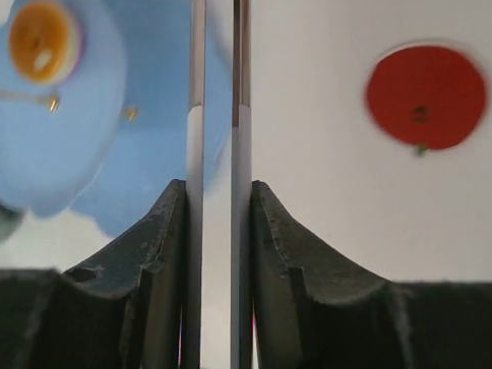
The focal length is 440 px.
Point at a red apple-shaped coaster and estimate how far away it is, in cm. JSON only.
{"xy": [426, 89], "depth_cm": 32.2}
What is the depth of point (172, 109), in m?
0.44
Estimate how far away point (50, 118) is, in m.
0.39
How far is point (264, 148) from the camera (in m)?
0.39
